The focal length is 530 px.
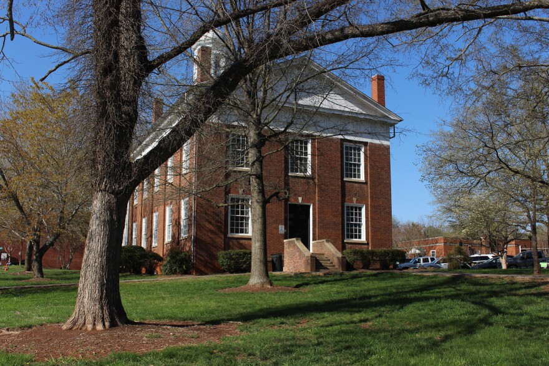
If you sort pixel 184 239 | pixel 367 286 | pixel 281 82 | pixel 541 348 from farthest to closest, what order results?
1. pixel 184 239
2. pixel 281 82
3. pixel 367 286
4. pixel 541 348

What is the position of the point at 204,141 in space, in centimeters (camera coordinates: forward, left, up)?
(1667, 223, 133)

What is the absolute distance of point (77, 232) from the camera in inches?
1203

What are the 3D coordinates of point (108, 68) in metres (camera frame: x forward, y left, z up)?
(8.83, 2.79, 1.92)

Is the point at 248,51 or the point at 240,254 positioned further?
the point at 240,254

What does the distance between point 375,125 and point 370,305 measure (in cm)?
1853

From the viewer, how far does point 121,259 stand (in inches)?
976

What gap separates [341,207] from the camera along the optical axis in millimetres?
28344

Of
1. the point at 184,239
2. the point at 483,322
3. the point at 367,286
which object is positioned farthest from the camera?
the point at 184,239

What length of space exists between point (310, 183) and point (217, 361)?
21.2m

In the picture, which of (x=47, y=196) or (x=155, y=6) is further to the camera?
(x=47, y=196)

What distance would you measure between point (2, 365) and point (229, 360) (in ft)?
9.24

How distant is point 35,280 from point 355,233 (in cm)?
1609

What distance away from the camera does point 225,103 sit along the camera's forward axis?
13594 mm

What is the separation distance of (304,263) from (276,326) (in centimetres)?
1306

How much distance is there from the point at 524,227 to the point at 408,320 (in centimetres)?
2167

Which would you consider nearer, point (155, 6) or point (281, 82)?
point (155, 6)

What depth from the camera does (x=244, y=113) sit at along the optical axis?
16719 millimetres

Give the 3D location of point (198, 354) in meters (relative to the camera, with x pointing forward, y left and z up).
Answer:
(7.18, 1.04, -2.35)

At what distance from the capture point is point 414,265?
41250 millimetres

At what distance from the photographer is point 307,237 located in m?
27.7

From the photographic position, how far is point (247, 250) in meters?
24.2

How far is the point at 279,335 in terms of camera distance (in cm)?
875
